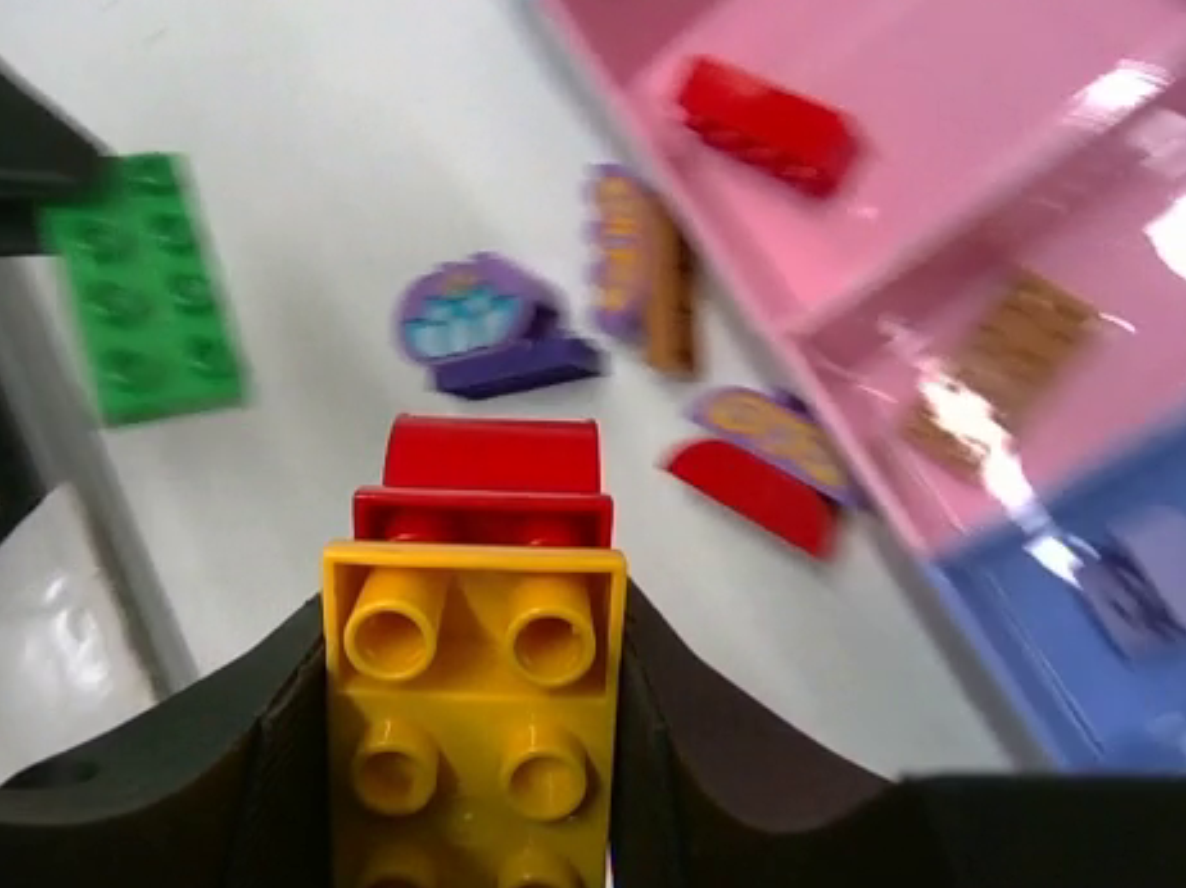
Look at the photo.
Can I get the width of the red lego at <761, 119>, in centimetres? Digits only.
3.0

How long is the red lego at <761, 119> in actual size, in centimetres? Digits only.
6.9

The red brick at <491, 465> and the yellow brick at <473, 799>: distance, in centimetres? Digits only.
4.8

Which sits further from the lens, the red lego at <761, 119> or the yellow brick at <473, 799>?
red lego

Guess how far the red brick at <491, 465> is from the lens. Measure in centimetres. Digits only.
14.3

